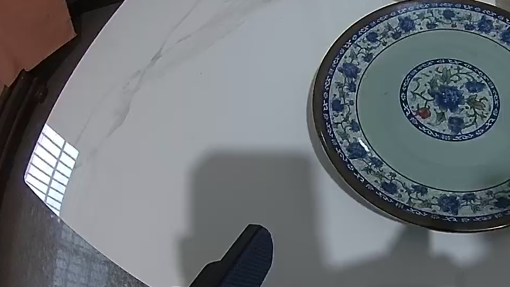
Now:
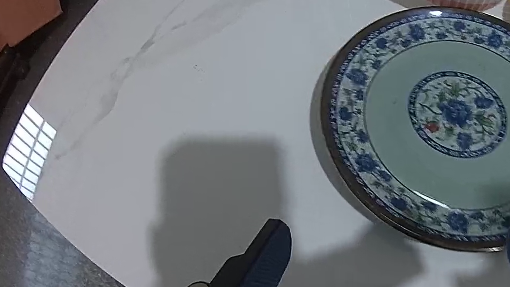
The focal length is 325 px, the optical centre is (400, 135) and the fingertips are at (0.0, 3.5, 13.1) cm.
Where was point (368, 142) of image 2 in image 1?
[360, 131]
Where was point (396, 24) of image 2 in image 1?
[386, 17]
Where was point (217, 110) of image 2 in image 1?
[222, 112]
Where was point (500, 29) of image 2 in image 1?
[490, 14]
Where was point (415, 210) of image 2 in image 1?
[405, 194]
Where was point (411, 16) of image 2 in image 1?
[400, 8]
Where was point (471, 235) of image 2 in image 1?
[461, 216]
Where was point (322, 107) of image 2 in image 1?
[314, 100]
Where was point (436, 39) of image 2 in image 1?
[426, 29]
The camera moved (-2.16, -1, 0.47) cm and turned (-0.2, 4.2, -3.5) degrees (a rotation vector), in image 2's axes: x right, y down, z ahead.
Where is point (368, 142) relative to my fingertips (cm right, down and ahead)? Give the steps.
Match in image 1: (360, 131)
Lens distortion: small
With the camera's turn undone = (360, 131) rotated by (0.2, -4.2, 3.5) degrees = (336, 127)
Parallax in x = 336 - 368 = -32 px
Pixels from centre = 336 - 400 = -64 px
Depth = (focal length * move right - pixels from centre * move ahead) / parallax = (325 * (-2.16) - (-64) * 0.47) / (-32) = (-702 - (-30.08)) / (-32) = -671.92 / (-32) = 21.0 cm
Right of the camera = (x - centre x) * depth / focal length = (368 - 400) * 21.0 / 325 = -2.1 cm
Down from the camera = (y - centre y) * depth / focal length = (142 - 135) * 21.0 / 325 = 0.5 cm
Offset = (right, down, depth) - fingertips = (-2.1, 0.5, 21.0) - (0.0, 3.5, 13.1) = (-2.1, -3.0, 7.9) cm
Between the fingers? no
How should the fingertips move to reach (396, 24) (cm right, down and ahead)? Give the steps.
Match in image 1: (386, 17)
Lens distortion: small
With the camera's turn undone = (386, 17) rotated by (0.2, -4.2, 3.5) degrees = (369, 14)
Parallax in x = 369 - 396 = -27 px
Pixels from centre = 369 - 400 = -31 px
Depth = (focal length * move right - pixels from centre * move ahead) / parallax = (325 * (-2.16) - (-31) * 0.47) / (-27) = (-702 - (-14.57)) / (-27) = -687.43 / (-27) = 25.5 cm
Right of the camera: about -0.3 cm
Down from the camera: about -9.1 cm
Offset = (right, down, depth) - fingertips = (-0.3, -9.1, 25.5) - (0.0, 3.5, 13.1) = (-0.3, -12.6, 12.4) cm
Between the fingers? no
